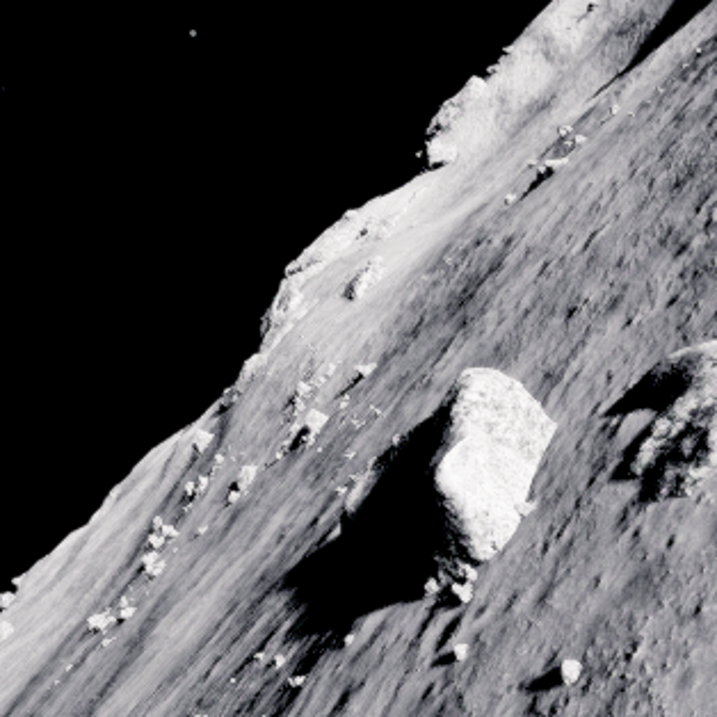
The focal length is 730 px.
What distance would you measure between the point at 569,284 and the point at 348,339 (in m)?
52.5

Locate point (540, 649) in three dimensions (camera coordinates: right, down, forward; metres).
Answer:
(2.26, 3.83, 10.43)

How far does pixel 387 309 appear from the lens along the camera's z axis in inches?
3043

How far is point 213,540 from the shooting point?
50502 millimetres

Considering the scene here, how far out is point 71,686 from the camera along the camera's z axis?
45572 mm

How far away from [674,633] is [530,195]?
59.1 meters

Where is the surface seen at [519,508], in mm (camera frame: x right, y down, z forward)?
(2812, 2755, 14483)

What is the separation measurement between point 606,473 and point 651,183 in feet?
66.9

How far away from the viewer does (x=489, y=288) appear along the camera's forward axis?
4208 centimetres

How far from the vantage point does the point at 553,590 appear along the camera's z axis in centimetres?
1142

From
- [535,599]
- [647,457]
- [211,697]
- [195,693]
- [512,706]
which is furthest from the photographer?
[195,693]

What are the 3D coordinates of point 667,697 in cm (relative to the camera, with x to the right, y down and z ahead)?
(294, 335, 810)

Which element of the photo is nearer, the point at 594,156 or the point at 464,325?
the point at 464,325

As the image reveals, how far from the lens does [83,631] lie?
241 feet

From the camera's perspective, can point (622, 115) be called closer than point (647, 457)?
No

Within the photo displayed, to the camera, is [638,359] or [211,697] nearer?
[638,359]

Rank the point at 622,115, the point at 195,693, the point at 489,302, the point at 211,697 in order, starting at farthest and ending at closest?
the point at 622,115 → the point at 489,302 → the point at 195,693 → the point at 211,697

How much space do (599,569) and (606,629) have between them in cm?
132

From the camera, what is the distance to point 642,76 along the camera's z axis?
71.2m

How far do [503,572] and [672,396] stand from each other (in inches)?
163

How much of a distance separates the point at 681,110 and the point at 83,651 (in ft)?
179

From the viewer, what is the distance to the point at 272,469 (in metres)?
56.2

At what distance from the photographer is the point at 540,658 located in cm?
1024
